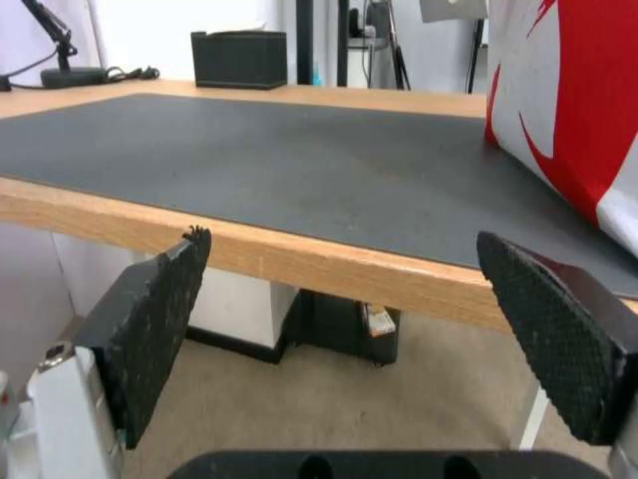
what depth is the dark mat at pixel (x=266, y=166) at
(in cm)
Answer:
36.7 cm
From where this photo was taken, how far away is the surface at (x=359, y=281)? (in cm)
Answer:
23.9 cm
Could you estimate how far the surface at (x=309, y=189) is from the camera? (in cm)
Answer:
31.9 cm
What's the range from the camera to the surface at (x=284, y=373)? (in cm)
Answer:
122.9 cm
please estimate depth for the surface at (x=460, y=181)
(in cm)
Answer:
33.7 cm
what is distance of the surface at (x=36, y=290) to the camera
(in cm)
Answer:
118.5 cm
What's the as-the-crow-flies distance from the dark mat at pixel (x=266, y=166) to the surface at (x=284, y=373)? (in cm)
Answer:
97.4 cm
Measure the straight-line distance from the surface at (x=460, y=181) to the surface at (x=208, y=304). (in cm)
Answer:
112.8 cm
